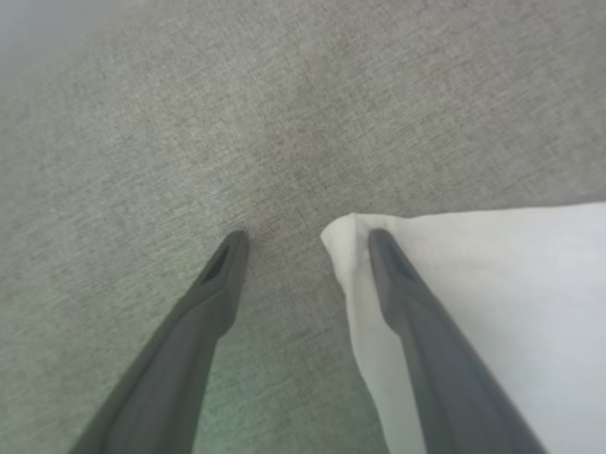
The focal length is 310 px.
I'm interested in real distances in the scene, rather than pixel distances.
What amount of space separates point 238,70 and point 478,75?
0.251 ft

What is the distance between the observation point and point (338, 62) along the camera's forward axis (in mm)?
97

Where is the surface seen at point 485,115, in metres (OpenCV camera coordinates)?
(0.056, -0.035, 0.090)

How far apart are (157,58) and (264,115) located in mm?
43

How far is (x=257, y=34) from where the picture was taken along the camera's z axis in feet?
0.330

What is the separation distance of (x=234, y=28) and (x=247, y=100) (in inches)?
1.00

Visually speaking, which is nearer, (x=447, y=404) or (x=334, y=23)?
(x=447, y=404)

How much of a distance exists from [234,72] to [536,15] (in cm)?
9.8

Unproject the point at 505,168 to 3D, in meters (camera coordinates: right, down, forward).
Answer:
(0.061, -0.018, 0.089)

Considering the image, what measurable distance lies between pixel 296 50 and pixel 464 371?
0.100 m

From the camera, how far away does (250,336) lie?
0.094m

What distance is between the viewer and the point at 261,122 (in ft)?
0.329

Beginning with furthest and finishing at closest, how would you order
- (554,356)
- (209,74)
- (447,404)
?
(209,74), (554,356), (447,404)

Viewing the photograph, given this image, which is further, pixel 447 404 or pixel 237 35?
pixel 237 35

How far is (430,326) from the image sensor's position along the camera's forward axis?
0.067m

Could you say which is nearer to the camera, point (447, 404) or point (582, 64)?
point (447, 404)

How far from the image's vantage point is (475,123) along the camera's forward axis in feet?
0.297

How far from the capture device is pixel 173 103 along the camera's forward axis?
105 millimetres

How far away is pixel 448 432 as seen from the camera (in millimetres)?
52

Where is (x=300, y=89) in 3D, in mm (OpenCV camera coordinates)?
(-1, -44, 99)

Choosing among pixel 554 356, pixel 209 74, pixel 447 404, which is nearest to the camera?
pixel 447 404

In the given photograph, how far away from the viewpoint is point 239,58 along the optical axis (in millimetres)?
101
